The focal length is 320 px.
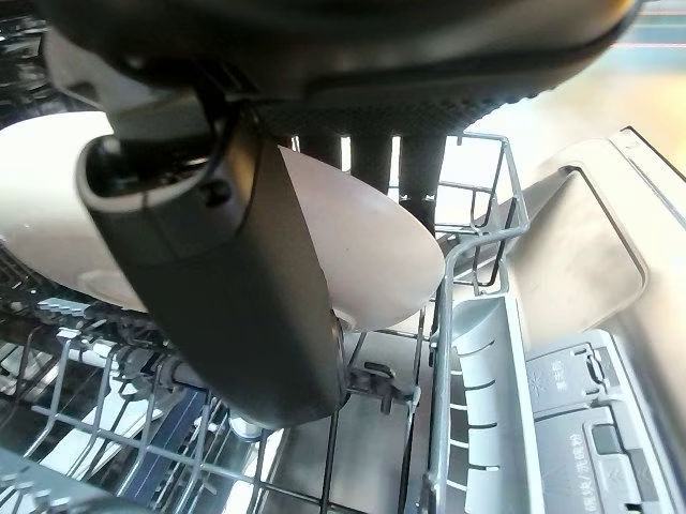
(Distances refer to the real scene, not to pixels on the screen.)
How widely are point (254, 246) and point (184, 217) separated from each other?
1.1 cm

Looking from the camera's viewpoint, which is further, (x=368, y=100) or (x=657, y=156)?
(x=657, y=156)

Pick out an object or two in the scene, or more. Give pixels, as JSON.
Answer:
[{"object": "on-edge plate", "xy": [374, 256]}]

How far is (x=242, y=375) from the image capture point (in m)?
0.071

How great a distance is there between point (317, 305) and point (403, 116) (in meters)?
0.043

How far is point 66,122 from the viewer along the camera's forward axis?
0.085 metres

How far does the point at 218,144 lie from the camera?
0.048 m

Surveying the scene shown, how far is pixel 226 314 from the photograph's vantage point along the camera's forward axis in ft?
0.198

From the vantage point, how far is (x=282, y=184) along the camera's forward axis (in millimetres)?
65

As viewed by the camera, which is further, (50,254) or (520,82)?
(50,254)

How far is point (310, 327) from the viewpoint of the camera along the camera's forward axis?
71 mm

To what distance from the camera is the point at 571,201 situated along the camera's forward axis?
11.31 inches

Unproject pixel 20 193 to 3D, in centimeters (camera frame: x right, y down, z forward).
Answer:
(-9.6, -2.2, 9.8)

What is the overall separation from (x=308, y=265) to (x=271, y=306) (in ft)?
0.050

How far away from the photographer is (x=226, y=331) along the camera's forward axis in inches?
2.47

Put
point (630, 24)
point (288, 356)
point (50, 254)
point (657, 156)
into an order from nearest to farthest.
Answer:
point (630, 24) → point (288, 356) → point (50, 254) → point (657, 156)

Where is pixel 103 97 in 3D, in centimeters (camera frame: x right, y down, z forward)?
(-3.4, -2.5, 4.8)

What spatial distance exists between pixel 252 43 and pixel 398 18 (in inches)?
0.77
